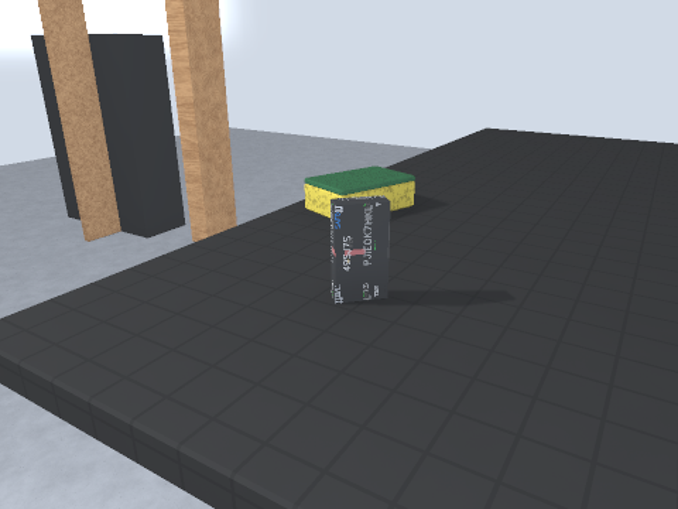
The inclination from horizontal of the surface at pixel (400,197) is 90°.
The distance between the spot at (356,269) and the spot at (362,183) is 9 inches.
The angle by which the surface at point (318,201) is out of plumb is 0°.
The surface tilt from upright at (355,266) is 0°.
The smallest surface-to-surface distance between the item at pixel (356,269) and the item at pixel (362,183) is 7 inches.
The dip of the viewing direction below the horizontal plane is 22°.
